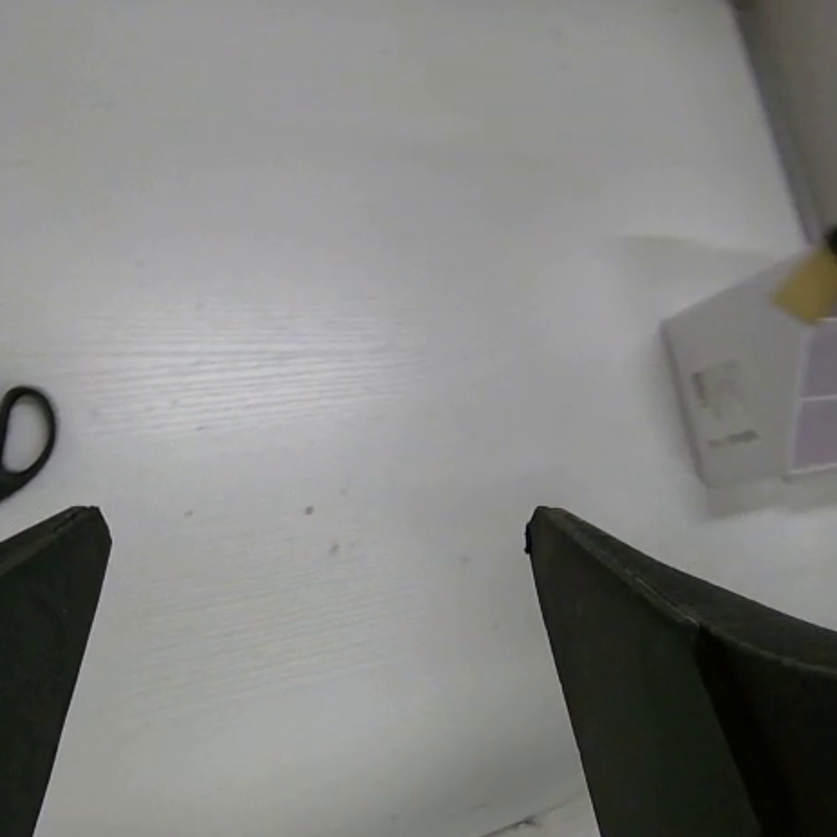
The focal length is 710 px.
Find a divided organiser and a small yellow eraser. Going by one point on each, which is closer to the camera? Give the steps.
Divided organiser: pixel (783, 396), depth ≈ 48.6 cm
Small yellow eraser: pixel (819, 279), depth ≈ 31.0 cm
Comparison: 31.0 < 48.6
Answer: small yellow eraser
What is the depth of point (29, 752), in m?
0.114
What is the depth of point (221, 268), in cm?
42.6
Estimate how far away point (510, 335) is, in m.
0.505
